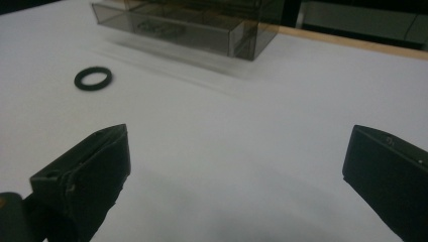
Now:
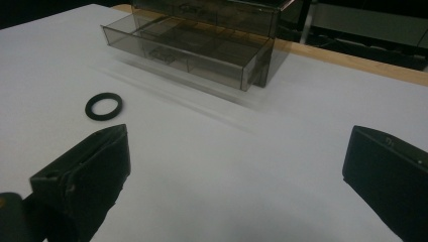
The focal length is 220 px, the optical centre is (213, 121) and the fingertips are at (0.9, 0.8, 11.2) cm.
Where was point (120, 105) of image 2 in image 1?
[109, 77]
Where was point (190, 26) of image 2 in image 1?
[179, 5]
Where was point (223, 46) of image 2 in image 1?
[211, 19]
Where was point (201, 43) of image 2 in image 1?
[189, 17]
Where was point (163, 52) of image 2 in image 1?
[151, 25]
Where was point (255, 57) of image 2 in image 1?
[242, 27]
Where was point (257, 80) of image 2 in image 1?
[246, 50]
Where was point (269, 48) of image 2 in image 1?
[255, 23]
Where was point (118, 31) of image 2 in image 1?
[107, 7]
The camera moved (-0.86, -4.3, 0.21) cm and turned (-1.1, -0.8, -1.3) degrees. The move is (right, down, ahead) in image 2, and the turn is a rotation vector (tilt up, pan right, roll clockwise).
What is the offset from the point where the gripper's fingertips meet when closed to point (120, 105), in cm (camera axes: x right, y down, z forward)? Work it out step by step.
In image 1: (109, 77)
Lens distortion: small
Without the rotation = (109, 77) rotated by (1.1, 0.8, 1.3) degrees = (113, 71)
Disparity in y = 71 - 105 = -34 px
Pixels from centre = 71 - 121 = -50 px
Depth = (focal length * move down - pixels from centre * move ahead) / disparity = (220 * (-4.3) - (-50) * 0.21) / (-34) = (-946 - (-10.5)) / (-34) = -935.5 / (-34) = 27.5 cm
Right of the camera = (x - centre x) * depth / focal length = (120 - 213) * 27.5 / 220 = -11.6 cm
Down from the camera = (y - centre y) * depth / focal length = (105 - 121) * 27.5 / 220 = -2.0 cm
From the fingertips = (right, down, depth) - fingertips = (-11.6, -2.0, 27.5) - (0.9, 0.8, 11.2) = (-12.5, -2.8, 16.3) cm
Is that point where the fingertips would close? no
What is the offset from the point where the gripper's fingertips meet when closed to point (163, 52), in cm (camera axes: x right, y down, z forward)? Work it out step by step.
In image 1: (151, 25)
Lens distortion: small
Without the rotation = (151, 25) rotated by (1.1, 0.8, 1.3) degrees = (156, 19)
Disparity in y = 19 - 52 = -33 px
Pixels from centre = 19 - 121 = -102 px
Depth = (focal length * move down - pixels from centre * move ahead) / disparity = (220 * (-4.3) - (-102) * 0.21) / (-33) = (-946 - (-21.42)) / (-33) = -924.58 / (-33) = 28.0 cm
Right of the camera = (x - centre x) * depth / focal length = (163 - 213) * 28.0 / 220 = -6.4 cm
Down from the camera = (y - centre y) * depth / focal length = (52 - 121) * 28.0 / 220 = -8.8 cm
From the fingertips = (right, down, depth) - fingertips = (-6.4, -8.8, 28.0) - (0.9, 0.8, 11.2) = (-7.3, -9.6, 16.8) cm
Is that point where the fingertips would close? no
